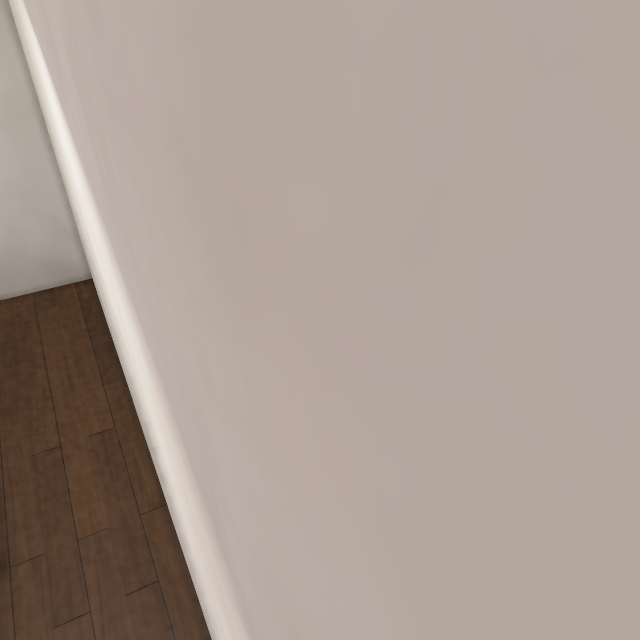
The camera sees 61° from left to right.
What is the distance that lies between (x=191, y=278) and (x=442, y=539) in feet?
0.564

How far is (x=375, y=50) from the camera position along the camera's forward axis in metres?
0.069

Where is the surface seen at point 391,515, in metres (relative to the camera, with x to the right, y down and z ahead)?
(0.014, 0.039, 0.107)

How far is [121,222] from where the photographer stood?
46.4 centimetres

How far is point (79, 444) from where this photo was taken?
245.6 cm

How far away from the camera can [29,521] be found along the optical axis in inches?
85.10

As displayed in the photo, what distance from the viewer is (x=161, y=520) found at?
217.4 cm

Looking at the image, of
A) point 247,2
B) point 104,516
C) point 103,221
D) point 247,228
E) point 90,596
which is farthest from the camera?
point 104,516

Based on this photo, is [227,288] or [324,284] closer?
[324,284]

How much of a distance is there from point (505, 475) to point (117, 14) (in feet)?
0.755

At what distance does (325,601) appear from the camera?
0.179m

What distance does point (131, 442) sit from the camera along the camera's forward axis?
2469mm

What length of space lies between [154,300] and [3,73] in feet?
9.500

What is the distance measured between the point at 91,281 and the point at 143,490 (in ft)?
5.450

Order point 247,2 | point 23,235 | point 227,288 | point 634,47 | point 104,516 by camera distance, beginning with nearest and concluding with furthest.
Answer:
point 634,47
point 247,2
point 227,288
point 104,516
point 23,235

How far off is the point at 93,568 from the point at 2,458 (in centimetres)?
73.9

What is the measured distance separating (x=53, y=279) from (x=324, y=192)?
365.3 centimetres

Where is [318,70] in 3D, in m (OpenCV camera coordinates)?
(0.000, -0.038, 0.083)

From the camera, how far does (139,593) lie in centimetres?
195.2

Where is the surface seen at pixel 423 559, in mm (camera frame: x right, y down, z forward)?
(19, 44, 99)

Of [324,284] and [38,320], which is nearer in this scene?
[324,284]

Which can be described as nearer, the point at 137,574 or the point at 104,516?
the point at 137,574

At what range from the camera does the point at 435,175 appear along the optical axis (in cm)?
6.5
